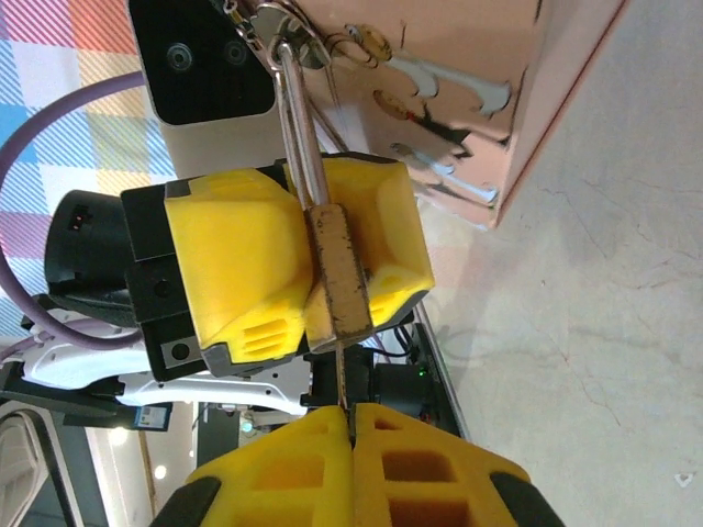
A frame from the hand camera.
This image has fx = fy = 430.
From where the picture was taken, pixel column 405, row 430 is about 0.076 m away.
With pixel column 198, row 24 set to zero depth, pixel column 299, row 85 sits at -0.040 m.
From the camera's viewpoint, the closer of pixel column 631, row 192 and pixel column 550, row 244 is pixel column 631, row 192.
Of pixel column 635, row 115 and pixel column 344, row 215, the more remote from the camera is pixel column 635, row 115.
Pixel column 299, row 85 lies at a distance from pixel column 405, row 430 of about 0.078 m.
